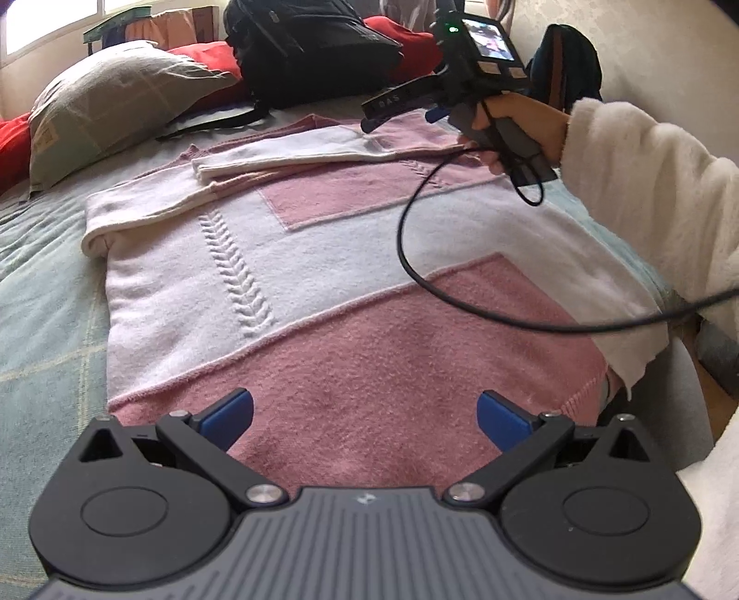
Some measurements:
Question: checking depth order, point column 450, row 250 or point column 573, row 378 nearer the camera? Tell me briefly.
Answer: Point column 573, row 378, by the look of it.

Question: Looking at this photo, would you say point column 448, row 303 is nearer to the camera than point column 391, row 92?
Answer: Yes

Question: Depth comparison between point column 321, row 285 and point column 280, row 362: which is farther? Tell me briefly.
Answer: It would be point column 321, row 285.

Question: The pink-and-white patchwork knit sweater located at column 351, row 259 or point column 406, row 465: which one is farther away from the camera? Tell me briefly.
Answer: The pink-and-white patchwork knit sweater located at column 351, row 259.

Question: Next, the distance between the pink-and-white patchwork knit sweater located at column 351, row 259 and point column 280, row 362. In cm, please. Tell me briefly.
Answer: Around 9.9 centimeters, point to point.

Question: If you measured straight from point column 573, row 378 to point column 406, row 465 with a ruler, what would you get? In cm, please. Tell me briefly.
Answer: 13.1 centimeters

